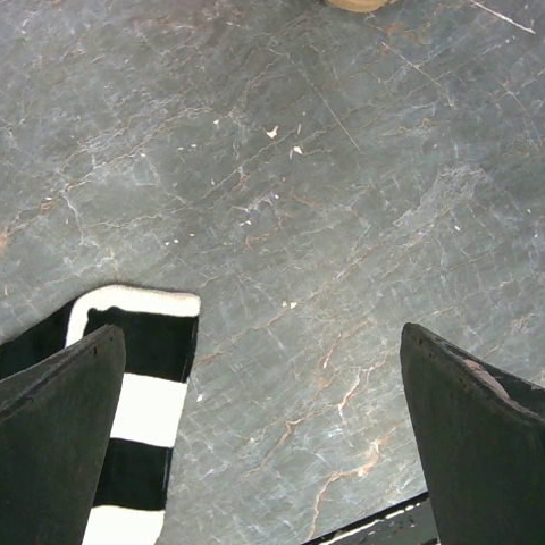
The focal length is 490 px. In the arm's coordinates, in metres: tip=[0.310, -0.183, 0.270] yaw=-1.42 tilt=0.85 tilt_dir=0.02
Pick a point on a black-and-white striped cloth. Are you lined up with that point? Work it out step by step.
Black-and-white striped cloth: at (141, 397)
Going straight down, the gripper lands at: (216, 284)
Error right in the picture ≈ -0.061 m
Error up in the picture ≈ -0.090 m
Picture right, in the arm's axes = (cos(yaw), sin(yaw)) = (cos(-1.42), sin(-1.42)) = (0.150, -0.989)
Picture up, in the arm's axes = (-sin(yaw), cos(yaw)) = (0.989, 0.150)
Move = error right · picture right + error up · picture up = -0.061 · (0.150, -0.989) + (-0.090) · (0.989, 0.150) = (-0.098, 0.047) m
Target = tip + move = (0.310, -0.183) + (-0.098, 0.047) = (0.212, -0.136) m
Length of the move = √((-0.098)² + 0.047²) = 0.109 m
Lined up (within 0.02 m)? 0.109 ≥ 0.02, so no
